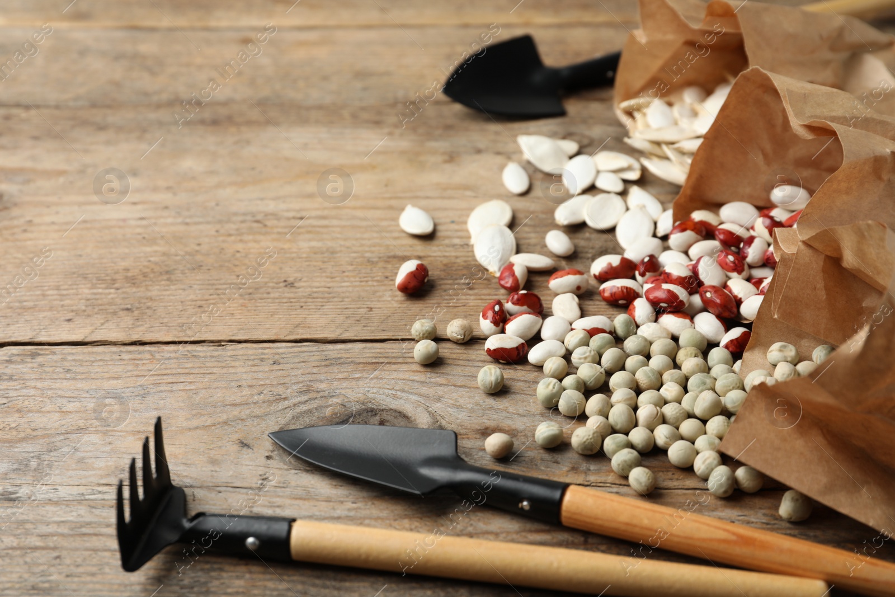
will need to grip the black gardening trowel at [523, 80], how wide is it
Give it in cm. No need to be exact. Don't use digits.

Four centimetres.

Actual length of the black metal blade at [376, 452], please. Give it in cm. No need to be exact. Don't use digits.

Six centimetres.

